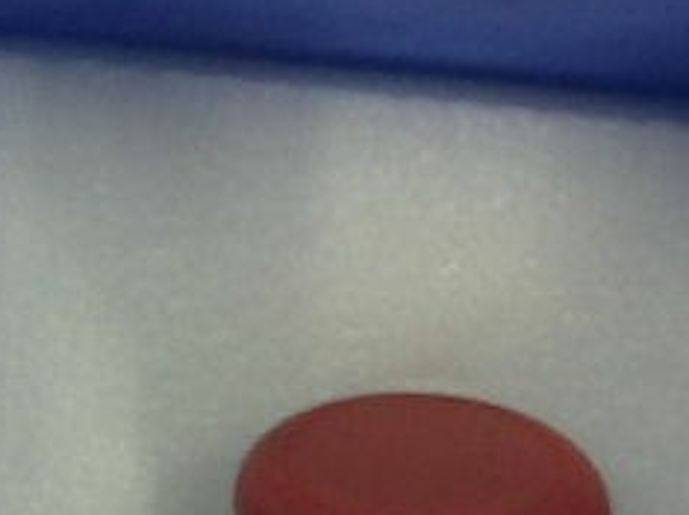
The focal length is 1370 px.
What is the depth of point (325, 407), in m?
0.159
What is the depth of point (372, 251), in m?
0.160
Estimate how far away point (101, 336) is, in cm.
16.3
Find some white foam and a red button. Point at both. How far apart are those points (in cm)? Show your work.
White foam: at (19, 292), depth ≈ 16.2 cm
Red button: at (419, 507), depth ≈ 14.2 cm
Gap across the image ≈ 5.0 cm
Depth gap = 16.2 - 14.2 = 2.0 cm
Distance = sqrt(gap across the image^2 + depth gap^2) = sqrt(5.0^2 + 2.0^2) = 5.4 cm
